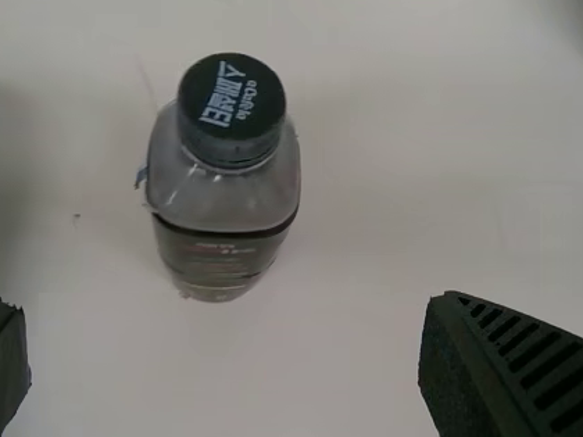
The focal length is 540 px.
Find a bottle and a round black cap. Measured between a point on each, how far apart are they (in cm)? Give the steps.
Bottle: at (222, 187), depth: about 20.9 cm
Round black cap: at (231, 96), depth: about 19.3 cm
Gap across the image: about 3.1 cm
Depth gap = 20.9 - 19.3 = 1.6 cm
Straight-line distance = sqrt(gap across the image^2 + depth gap^2) = sqrt(3.1^2 + 1.6^2) = 3.5 cm
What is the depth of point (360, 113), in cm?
39.4
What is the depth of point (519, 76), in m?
0.422
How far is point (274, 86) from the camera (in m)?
0.196
